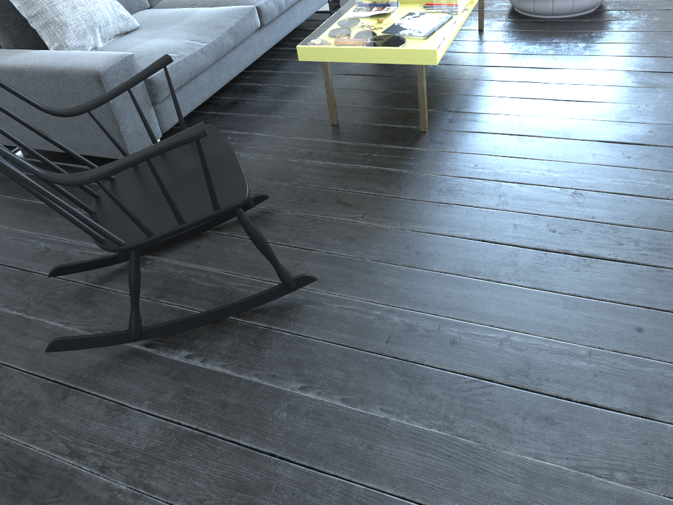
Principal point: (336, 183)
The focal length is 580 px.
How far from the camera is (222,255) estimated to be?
1967 mm

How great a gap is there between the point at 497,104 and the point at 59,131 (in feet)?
6.37

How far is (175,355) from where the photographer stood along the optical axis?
162cm

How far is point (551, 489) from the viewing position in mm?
1188

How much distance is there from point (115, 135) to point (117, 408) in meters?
1.24

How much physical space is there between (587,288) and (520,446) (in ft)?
1.80

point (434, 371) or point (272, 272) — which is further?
point (272, 272)

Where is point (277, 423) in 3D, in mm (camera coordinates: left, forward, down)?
(144, 1399, 580)

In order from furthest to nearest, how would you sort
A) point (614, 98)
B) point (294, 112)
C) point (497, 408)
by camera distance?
point (294, 112) → point (614, 98) → point (497, 408)

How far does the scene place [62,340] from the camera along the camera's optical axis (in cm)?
160

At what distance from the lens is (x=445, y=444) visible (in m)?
1.30

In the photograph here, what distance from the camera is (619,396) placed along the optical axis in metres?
1.34

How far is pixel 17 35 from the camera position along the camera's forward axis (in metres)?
2.72

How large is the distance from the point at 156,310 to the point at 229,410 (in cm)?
48

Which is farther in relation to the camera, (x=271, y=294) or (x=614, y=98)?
(x=614, y=98)

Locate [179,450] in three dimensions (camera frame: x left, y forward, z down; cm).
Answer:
(37, 137, 63)

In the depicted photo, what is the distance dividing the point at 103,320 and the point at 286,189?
81 cm

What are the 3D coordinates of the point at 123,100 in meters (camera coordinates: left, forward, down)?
(0.87, 2.37, -0.34)

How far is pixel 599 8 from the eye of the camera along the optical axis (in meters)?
3.46

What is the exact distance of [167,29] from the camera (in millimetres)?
2949

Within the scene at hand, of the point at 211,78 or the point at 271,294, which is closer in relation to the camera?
the point at 271,294

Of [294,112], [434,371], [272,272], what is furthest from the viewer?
[294,112]

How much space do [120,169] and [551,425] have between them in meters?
1.15
